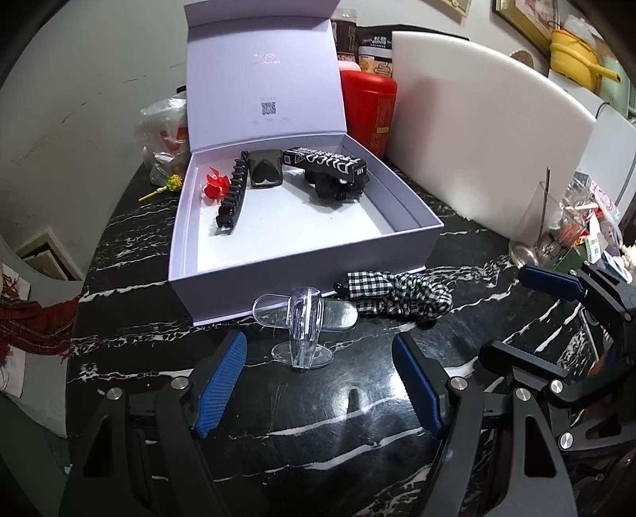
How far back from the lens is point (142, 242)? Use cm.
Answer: About 24.2 cm.
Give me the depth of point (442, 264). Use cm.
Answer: About 24.3 cm.
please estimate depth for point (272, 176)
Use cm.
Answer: About 29.6 cm.
